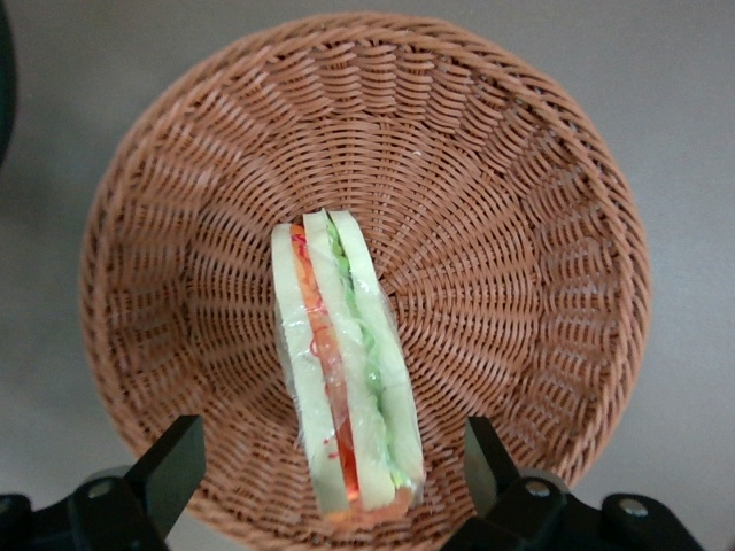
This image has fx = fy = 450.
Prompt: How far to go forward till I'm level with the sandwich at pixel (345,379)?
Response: 2.8 centimeters.

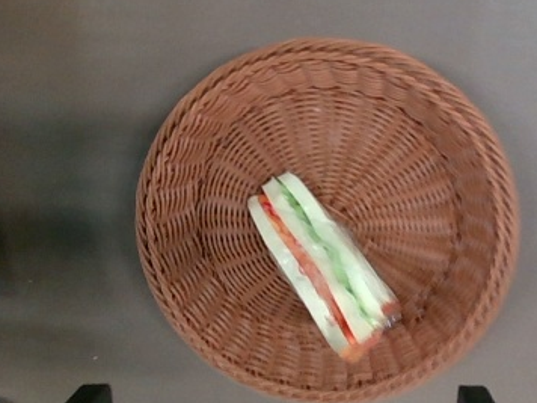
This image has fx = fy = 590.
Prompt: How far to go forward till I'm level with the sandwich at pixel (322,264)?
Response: 25.4 centimeters.

